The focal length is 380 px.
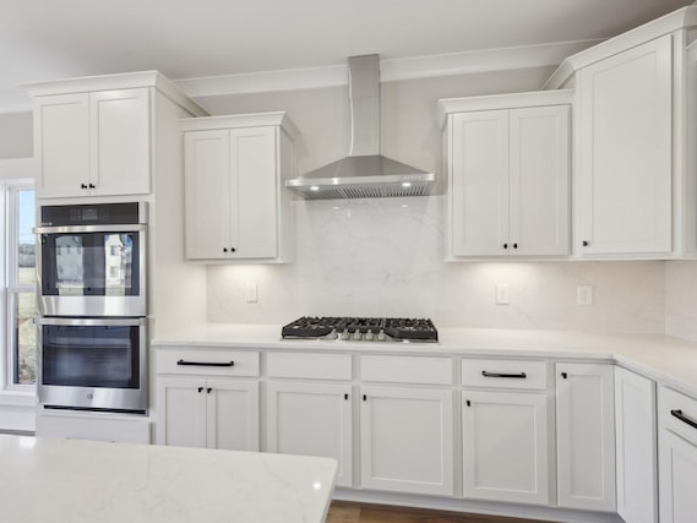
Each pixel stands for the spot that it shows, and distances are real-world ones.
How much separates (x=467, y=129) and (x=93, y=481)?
236cm

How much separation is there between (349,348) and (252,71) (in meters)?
2.13

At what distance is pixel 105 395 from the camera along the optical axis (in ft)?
7.50

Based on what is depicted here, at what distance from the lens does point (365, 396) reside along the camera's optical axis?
2125mm

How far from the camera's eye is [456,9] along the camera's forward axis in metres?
2.14

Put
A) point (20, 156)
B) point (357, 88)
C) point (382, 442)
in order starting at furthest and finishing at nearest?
point (20, 156) → point (357, 88) → point (382, 442)

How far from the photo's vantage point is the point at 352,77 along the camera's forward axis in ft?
8.61

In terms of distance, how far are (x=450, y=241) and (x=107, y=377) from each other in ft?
7.42

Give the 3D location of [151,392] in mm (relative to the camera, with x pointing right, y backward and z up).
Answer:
(-1197, -2296, -795)

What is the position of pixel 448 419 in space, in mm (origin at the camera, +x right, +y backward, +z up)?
(539, -2059, -848)

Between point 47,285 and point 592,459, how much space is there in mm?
3231

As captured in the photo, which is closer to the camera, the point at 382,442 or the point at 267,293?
the point at 382,442

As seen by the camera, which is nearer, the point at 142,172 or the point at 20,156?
the point at 142,172

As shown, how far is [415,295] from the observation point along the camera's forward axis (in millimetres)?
2720

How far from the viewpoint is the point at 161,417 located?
2277mm

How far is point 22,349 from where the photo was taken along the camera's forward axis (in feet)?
10.6

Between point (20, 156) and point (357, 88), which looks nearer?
point (357, 88)

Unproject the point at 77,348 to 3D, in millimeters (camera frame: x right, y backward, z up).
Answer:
(-1655, -2305, -532)

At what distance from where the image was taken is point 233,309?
2911mm

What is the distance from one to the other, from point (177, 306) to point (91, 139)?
1.16m

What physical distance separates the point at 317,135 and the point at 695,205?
2.22 meters

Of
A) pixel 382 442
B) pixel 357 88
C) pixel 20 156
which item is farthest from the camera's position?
pixel 20 156

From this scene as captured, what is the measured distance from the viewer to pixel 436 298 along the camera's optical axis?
2.70 meters
